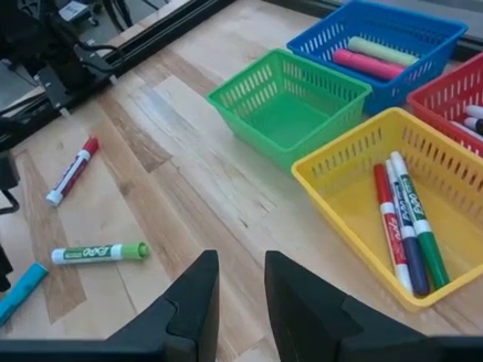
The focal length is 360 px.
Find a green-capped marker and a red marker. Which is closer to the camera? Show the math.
Green-capped marker: at (101, 253), depth: about 39.0 cm
Red marker: at (71, 170), depth: about 50.9 cm
Compare the depths: 39.0 < 50.9
Answer: green-capped marker
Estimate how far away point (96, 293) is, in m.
0.380
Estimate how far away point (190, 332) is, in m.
0.060
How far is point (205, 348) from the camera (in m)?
0.069
